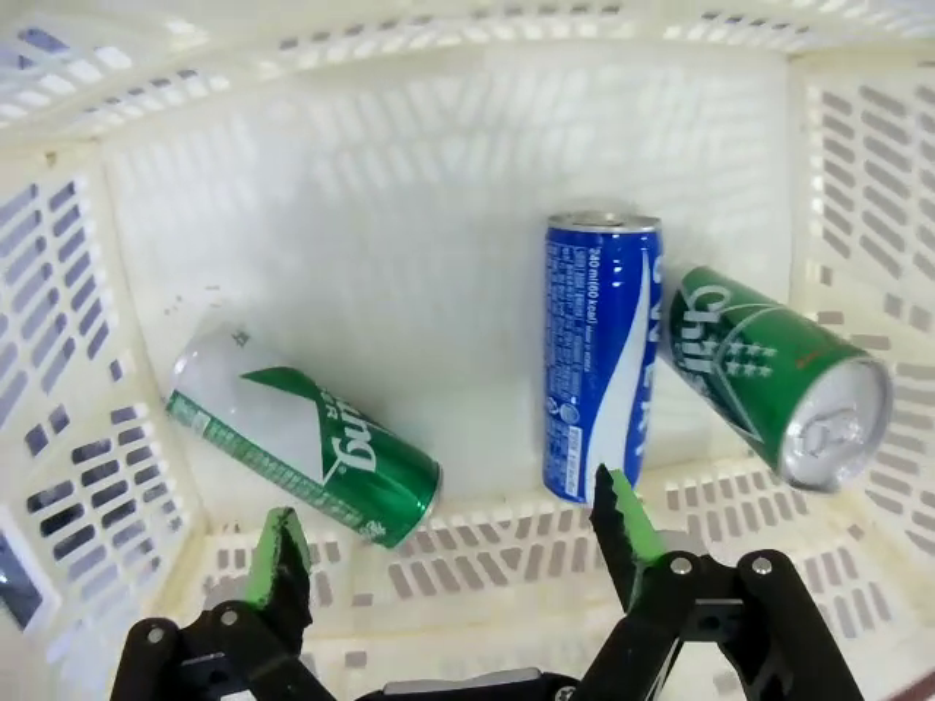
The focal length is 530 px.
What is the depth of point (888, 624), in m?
0.156
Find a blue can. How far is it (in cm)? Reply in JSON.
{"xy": [602, 254], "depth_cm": 19.6}
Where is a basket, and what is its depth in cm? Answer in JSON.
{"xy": [342, 171], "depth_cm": 22.6}
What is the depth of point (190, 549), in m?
0.265
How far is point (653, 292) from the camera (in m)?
0.206
